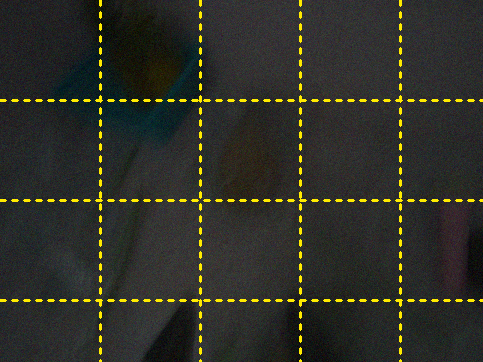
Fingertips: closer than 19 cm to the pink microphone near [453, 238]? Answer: No
